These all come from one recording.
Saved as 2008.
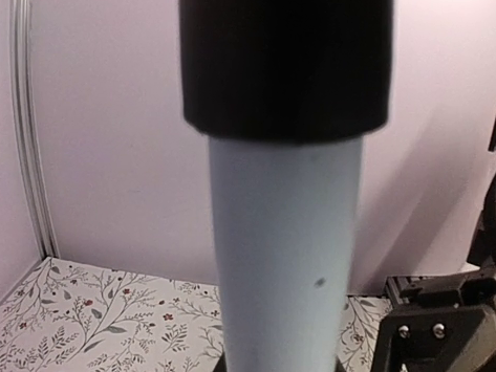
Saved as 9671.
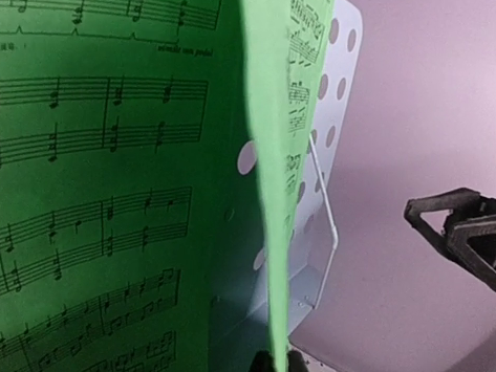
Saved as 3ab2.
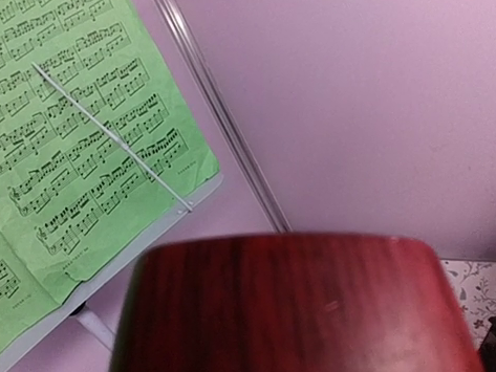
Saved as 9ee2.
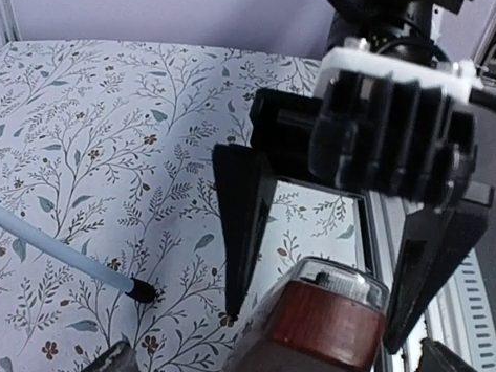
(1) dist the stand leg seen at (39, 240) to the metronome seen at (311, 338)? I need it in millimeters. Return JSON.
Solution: {"estimate_mm": 209}
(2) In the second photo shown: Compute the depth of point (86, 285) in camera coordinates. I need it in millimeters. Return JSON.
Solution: {"estimate_mm": 125}
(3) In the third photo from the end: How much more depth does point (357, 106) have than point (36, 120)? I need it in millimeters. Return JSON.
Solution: {"estimate_mm": 589}
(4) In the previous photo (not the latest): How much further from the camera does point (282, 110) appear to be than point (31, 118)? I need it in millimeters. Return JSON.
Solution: {"estimate_mm": 507}
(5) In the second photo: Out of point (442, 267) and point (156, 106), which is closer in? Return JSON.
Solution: {"estimate": "point (156, 106)"}
